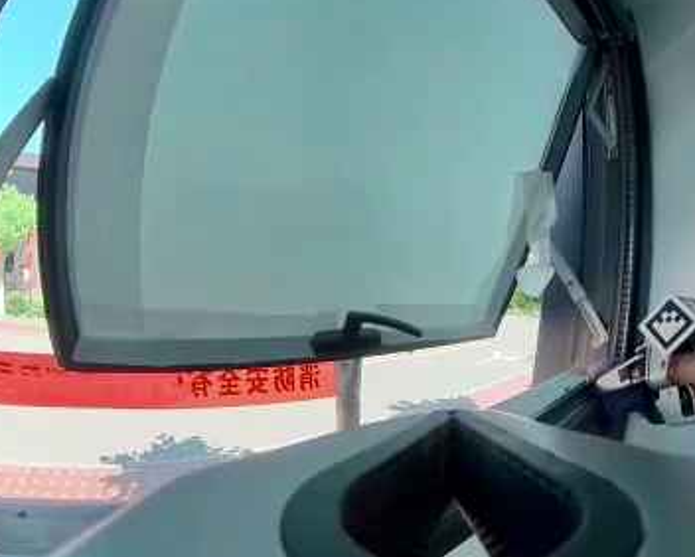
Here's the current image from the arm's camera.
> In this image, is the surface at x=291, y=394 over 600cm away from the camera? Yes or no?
No.
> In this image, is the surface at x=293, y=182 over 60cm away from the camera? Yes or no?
No.
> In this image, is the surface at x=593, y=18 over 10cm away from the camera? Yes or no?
Yes.
